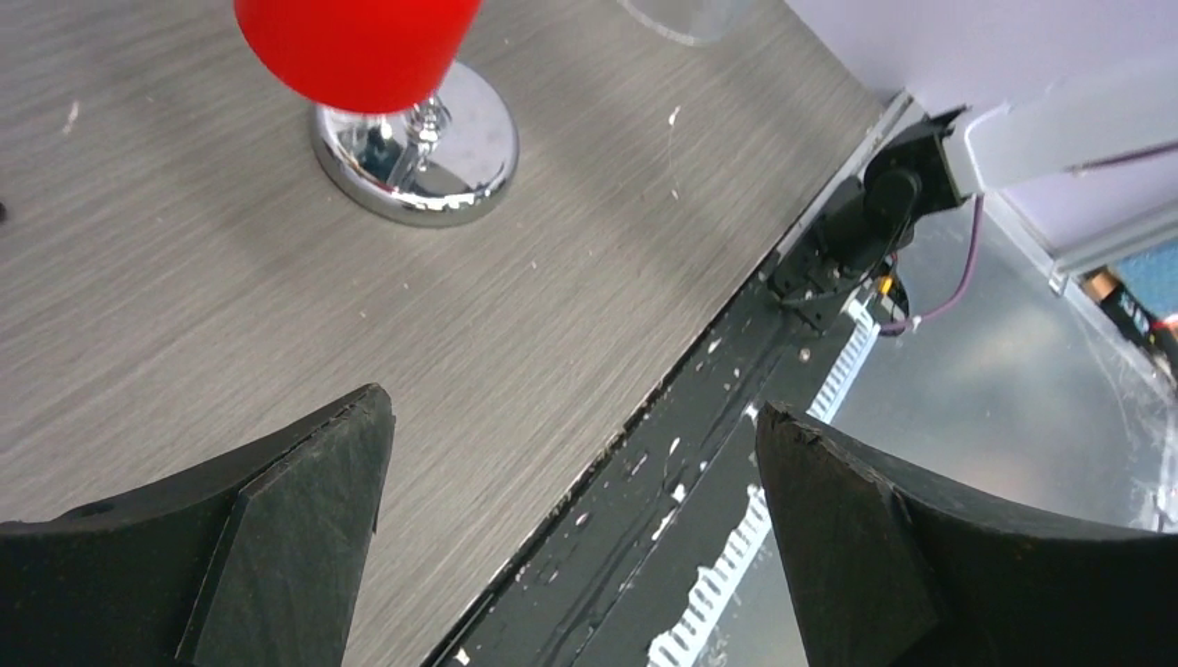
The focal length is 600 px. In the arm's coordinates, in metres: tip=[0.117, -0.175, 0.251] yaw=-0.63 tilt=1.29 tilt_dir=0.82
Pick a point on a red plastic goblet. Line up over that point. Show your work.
Red plastic goblet: at (370, 82)
Where the gripper would land: (422, 511)
Offset right in the picture ≈ -0.062 m
Offset up in the picture ≈ 0.133 m
Picture right, in the arm's axes = (cos(yaw), sin(yaw)) = (cos(-0.63), sin(-0.63)) = (0.808, -0.589)
Picture up, in the arm's axes = (-sin(yaw), cos(yaw)) = (0.589, 0.808)
Move = offset right × picture right + offset up × picture up = -0.062 × (0.808, -0.589) + 0.133 × (0.589, 0.808) = (0.028, 0.144) m
New position = tip + move = (0.117, -0.175) + (0.028, 0.144) = (0.145, -0.031) m
Length of the move = √(0.028² + 0.144²) = 0.147 m
Already lined up (within 0.02 m)? 0.147 ≥ 0.02, so no
